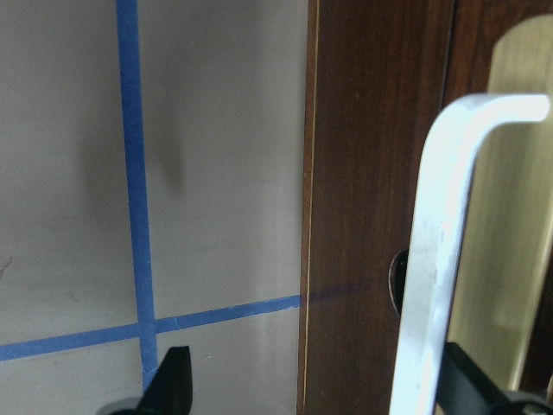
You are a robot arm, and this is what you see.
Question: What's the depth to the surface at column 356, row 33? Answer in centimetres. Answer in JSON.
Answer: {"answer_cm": 19.8}

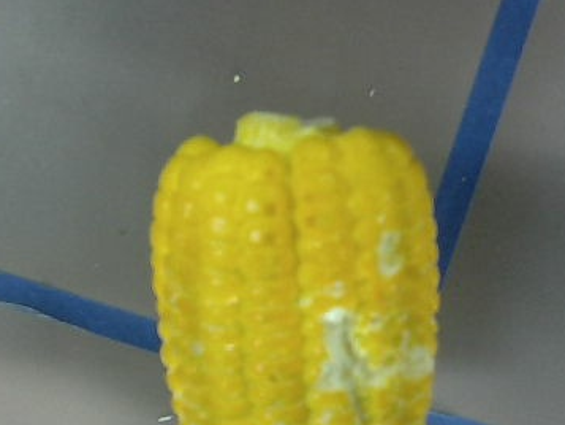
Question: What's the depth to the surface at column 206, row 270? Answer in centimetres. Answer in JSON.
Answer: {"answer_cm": 12.3}

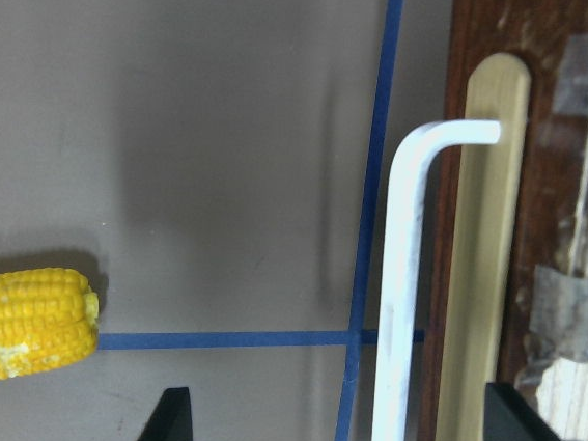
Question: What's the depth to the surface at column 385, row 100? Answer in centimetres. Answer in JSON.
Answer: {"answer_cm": 31.6}

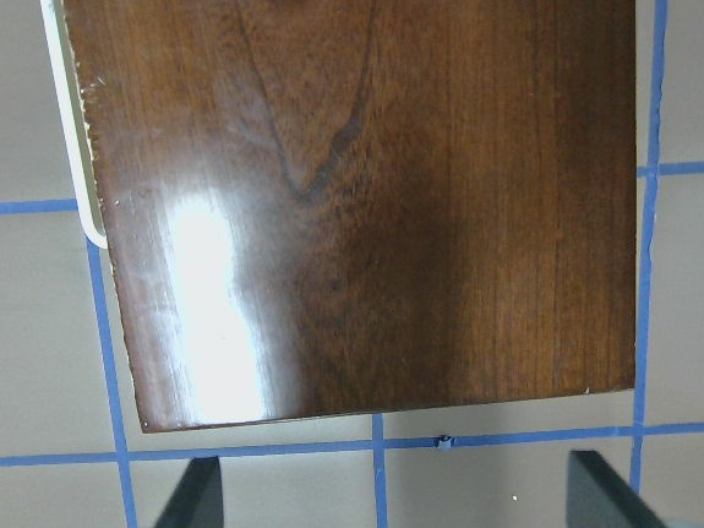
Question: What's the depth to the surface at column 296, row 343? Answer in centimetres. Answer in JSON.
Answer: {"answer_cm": 29.1}

